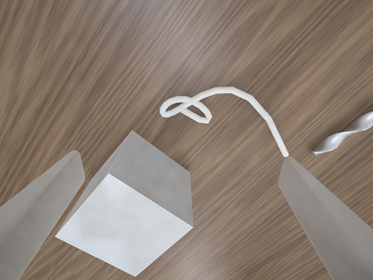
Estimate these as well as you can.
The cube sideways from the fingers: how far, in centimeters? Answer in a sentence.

The sideways correction needed to align the end effector with the cube is 3.0 centimetres left.

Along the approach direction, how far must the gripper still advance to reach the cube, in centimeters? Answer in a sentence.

The approach depth from the fingertips to the cube is about 0.6 centimetres.

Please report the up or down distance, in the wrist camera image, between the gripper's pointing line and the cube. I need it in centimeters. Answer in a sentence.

In the wrist camera image, the vertical offset of the cube from the gripper's pointing line is 3.3 centimetres down.

